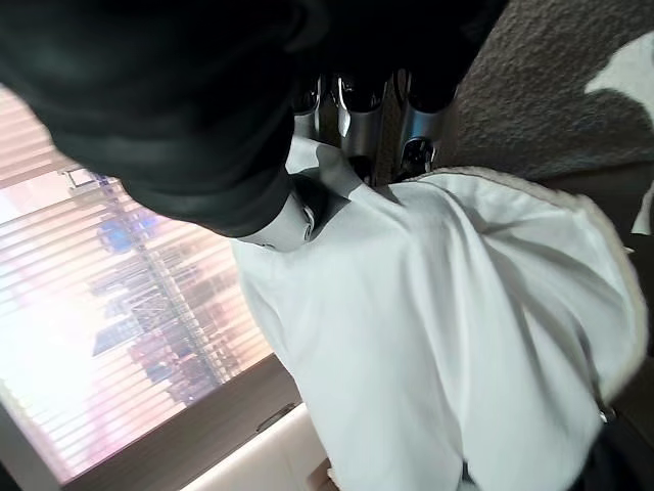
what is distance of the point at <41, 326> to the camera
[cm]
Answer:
97.6
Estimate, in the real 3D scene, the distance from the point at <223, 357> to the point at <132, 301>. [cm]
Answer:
36.7
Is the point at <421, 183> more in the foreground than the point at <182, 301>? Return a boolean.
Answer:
True
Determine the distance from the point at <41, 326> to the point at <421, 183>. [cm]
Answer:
123.8
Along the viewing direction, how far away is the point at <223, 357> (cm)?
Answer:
118.6
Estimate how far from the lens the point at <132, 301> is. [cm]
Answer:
109.1
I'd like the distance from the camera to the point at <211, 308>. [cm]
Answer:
118.9
